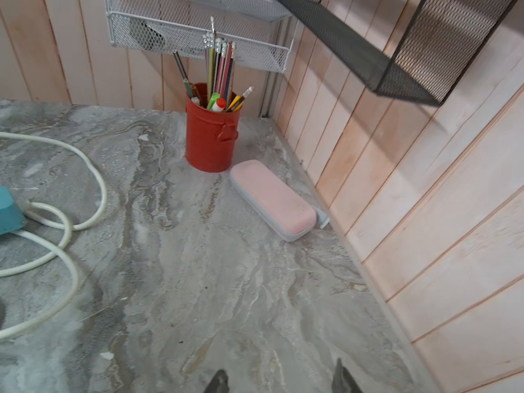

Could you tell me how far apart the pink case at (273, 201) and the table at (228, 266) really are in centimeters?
around 13.0 cm
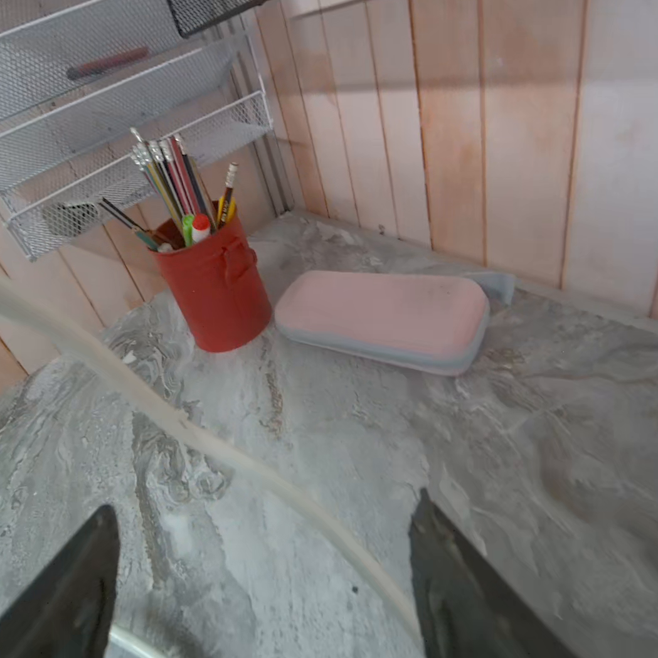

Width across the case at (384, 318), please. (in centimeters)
around 7.7 cm
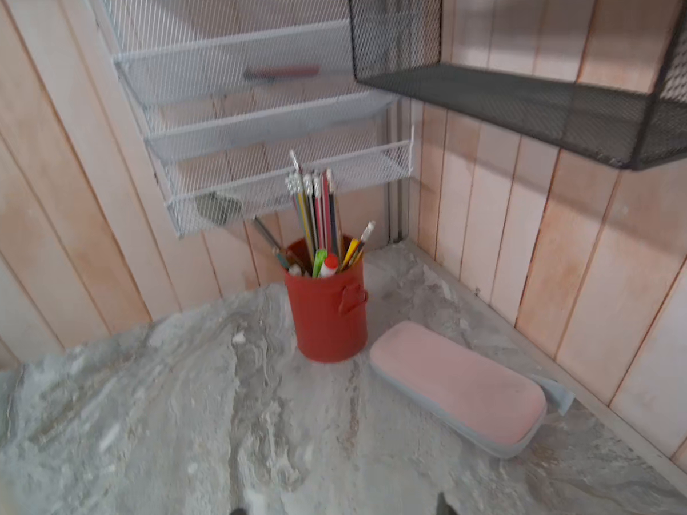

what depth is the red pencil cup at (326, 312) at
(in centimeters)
around 42.3 cm
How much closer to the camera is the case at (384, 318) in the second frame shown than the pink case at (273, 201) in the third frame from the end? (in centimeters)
11.8 cm
